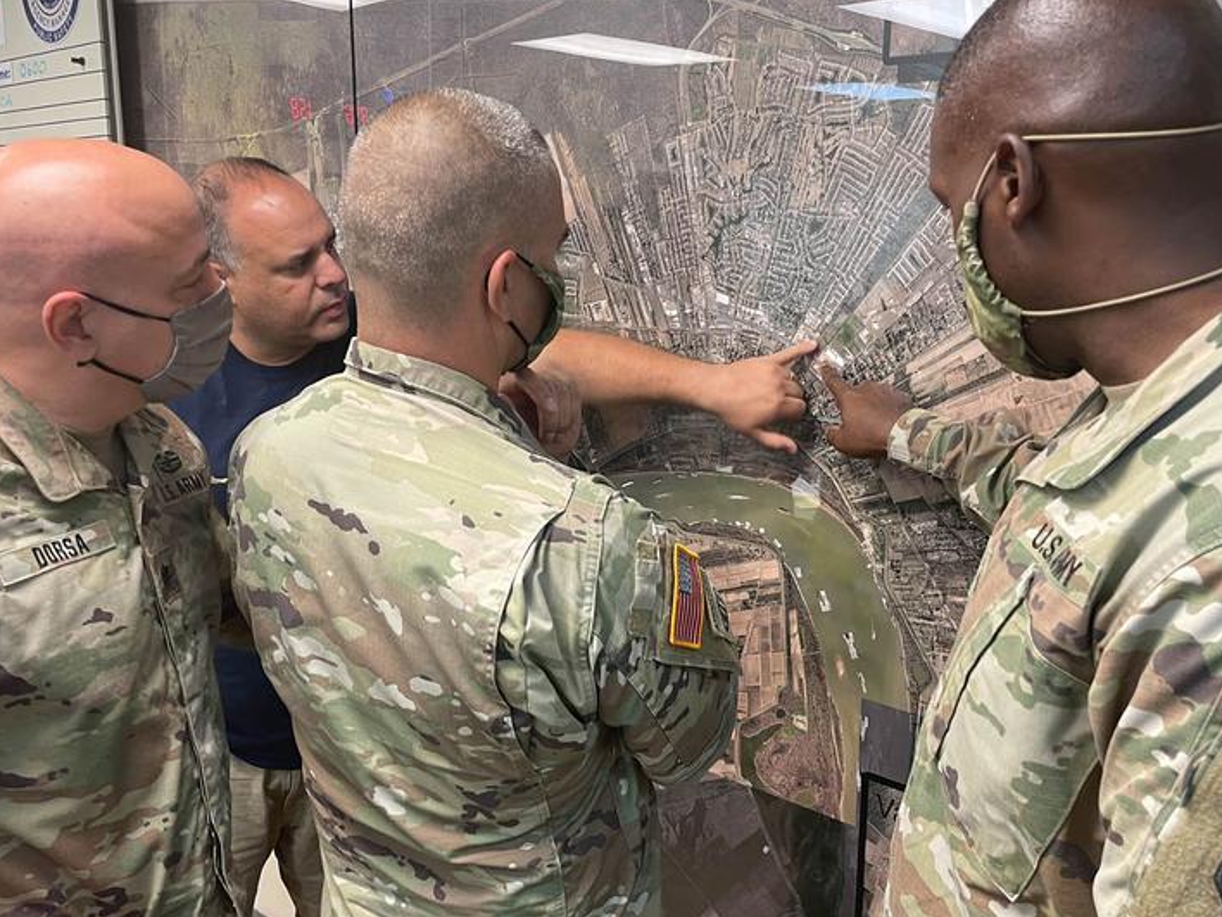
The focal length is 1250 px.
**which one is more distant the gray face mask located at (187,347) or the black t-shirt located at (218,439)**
black t-shirt

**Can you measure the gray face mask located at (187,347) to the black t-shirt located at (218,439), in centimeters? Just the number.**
53.5

